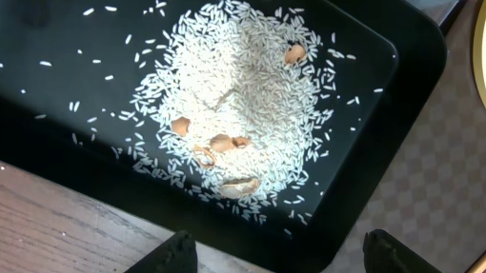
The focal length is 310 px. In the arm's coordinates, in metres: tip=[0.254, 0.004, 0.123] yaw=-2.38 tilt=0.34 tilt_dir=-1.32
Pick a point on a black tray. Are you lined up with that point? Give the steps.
Black tray: at (30, 28)
Where the gripper would land: (246, 156)
Gap right in the picture ≈ -0.132 m
Gap up in the picture ≈ 0.083 m
Picture right, in the arm's axes = (cos(yaw), sin(yaw)) = (cos(-2.38), sin(-2.38)) = (-0.724, -0.690)
Picture up, in the arm's axes = (-sin(yaw), cos(yaw)) = (0.690, -0.724)
Move = gap right × picture right + gap up × picture up = -0.132 × (-0.724, -0.690) + 0.083 × (0.690, -0.724) = (0.153, 0.031) m
New position = tip + move = (0.254, 0.004) + (0.153, 0.031) = (0.407, 0.035) m
Length of the move = √(0.153² + 0.031²) = 0.156 m
Lined up (within 0.02 m)? 0.156 ≥ 0.02, so no
